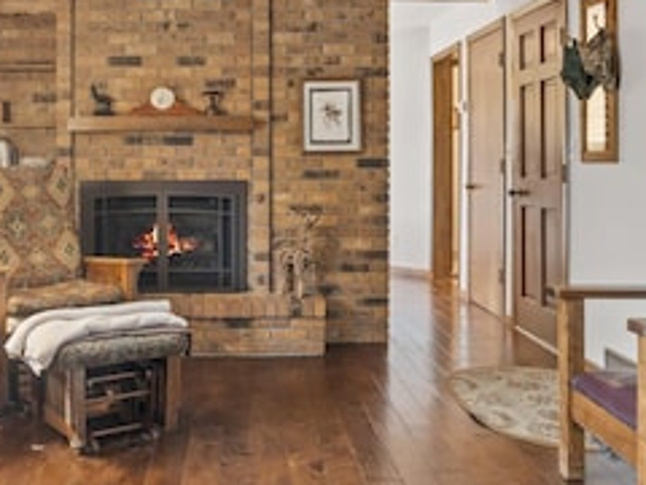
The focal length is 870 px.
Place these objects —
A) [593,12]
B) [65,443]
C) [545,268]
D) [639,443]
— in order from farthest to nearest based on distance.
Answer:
[545,268] → [593,12] → [65,443] → [639,443]

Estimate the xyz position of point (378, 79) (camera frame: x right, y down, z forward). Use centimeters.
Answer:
(32, -101, 544)

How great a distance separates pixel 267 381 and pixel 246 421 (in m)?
0.79

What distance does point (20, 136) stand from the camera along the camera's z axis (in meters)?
5.25

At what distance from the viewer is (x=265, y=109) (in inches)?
209

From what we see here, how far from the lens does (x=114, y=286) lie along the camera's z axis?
404cm

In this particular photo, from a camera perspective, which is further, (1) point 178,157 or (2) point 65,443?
(1) point 178,157

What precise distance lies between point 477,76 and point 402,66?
1.90 m

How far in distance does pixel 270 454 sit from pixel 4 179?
1.84 metres

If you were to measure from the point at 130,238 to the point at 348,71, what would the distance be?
1.71m

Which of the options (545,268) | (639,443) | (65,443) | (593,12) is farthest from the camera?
(545,268)

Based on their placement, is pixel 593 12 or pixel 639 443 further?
pixel 593 12

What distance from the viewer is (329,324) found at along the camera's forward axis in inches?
218

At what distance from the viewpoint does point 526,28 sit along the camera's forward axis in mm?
5953

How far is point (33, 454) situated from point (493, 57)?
15.5 feet

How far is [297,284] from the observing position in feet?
17.3

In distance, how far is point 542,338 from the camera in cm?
565

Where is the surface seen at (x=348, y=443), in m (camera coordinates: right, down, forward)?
(0.09, 0.79, 3.52)

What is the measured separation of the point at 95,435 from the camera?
132 inches

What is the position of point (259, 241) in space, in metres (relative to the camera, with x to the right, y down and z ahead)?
(-0.41, -0.01, 5.39)

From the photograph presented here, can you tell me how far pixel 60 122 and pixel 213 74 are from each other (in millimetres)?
993

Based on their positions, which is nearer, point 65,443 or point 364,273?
point 65,443

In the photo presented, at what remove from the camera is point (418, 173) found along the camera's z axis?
8900 mm
